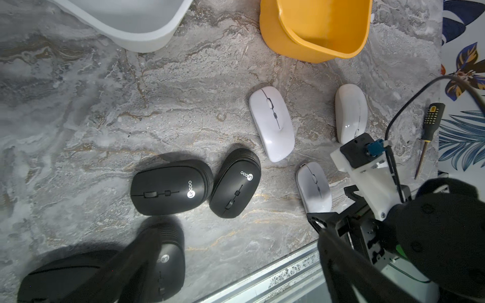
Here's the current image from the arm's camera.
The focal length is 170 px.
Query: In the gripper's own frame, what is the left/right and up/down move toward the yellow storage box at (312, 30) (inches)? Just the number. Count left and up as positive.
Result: -4.9, 4.8
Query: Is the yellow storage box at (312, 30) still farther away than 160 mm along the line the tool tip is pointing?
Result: yes
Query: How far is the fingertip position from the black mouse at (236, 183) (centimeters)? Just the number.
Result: 13.5
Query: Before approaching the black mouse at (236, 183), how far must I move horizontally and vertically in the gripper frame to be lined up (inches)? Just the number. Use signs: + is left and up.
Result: 0.2, -2.3
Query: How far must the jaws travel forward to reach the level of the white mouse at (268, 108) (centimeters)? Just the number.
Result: 18.0
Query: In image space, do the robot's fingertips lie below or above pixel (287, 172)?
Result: below
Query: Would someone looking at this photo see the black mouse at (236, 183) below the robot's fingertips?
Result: no
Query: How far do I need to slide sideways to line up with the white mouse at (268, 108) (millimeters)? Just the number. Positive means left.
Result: -42
